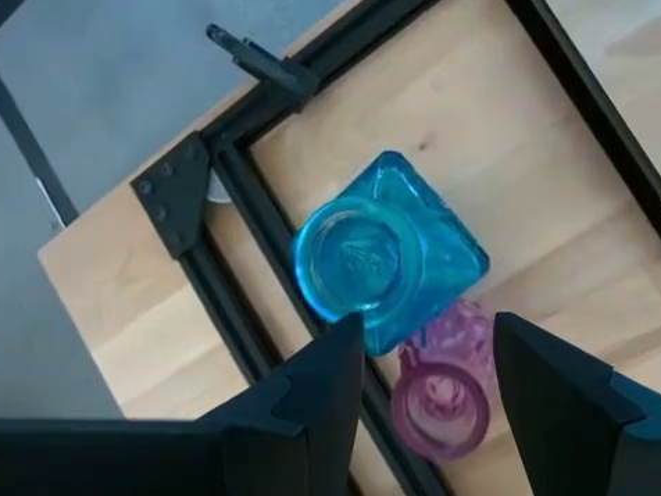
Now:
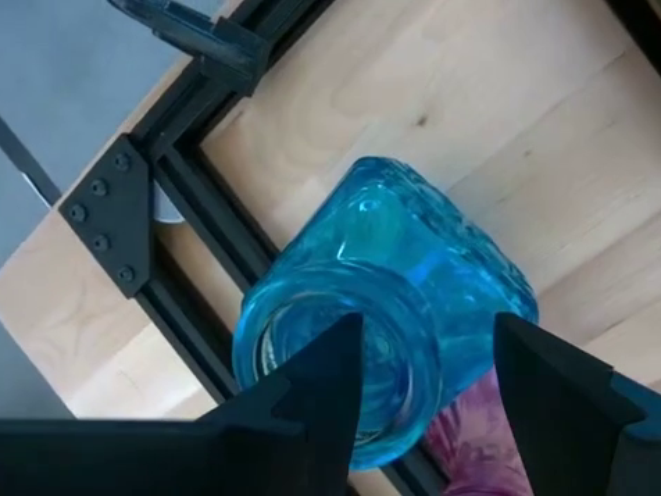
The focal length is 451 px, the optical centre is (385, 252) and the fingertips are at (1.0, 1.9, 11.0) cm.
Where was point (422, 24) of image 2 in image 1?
[430, 79]
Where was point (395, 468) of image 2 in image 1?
[378, 429]
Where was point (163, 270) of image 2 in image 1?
[204, 240]
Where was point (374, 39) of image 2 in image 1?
[392, 87]
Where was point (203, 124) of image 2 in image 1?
[258, 130]
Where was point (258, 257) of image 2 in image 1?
[284, 234]
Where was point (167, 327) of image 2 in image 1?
[201, 287]
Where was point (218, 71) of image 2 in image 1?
[278, 93]
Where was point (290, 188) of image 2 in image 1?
[315, 186]
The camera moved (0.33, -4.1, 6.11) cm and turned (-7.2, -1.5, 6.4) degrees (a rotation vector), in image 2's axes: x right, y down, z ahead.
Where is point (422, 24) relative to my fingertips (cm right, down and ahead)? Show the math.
Match in image 1: (430, 79)
Lens distortion: small, but there's too little parallax to triangulate reliably
Depth ≈ 19.5 cm
Right of the camera = (x - centre x) · depth / focal length = (422 - 385) · 19.5 / 451 = 1.6 cm
Down from the camera = (y - centre y) · depth / focal length = (24 - 252) · 19.5 / 451 = -9.9 cm
From the fingertips = (right, down, depth) - fingertips = (1.6, -9.9, 19.5) - (1.0, 1.9, 11.0) = (0.6, -11.8, 8.5) cm
Would closing now pinch that exact spot? no
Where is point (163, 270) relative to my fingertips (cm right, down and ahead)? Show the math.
Match in image 1: (204, 240)
Lens distortion: small
Corrected for the turn = (204, 240) rotated by (7.2, 1.5, -6.4) degrees = (213, 203)
Parallax in y = 203 - 270 = -67 px
Pixels from centre = 203 - 252 = -49 px
Depth = (focal length · move down - pixels from centre · move ahead) / parallax = (451 · (-4.1) - (-49) · 6.11) / (-67) = (-1849.1 - (-299.39)) / (-67) = -1549.71 / (-67) = 23.1 cm
Right of the camera = (x - centre x) · depth / focal length = (163 - 385) · 23.1 / 451 = -11.4 cm
Down from the camera = (y - centre y) · depth / focal length = (270 - 252) · 23.1 / 451 = 0.9 cm
From the fingertips = (right, down, depth) - fingertips = (-11.4, 0.9, 23.1) - (1.0, 1.9, 11.0) = (-12.4, -1.0, 12.1) cm
Would closing now pinch that exact spot? no
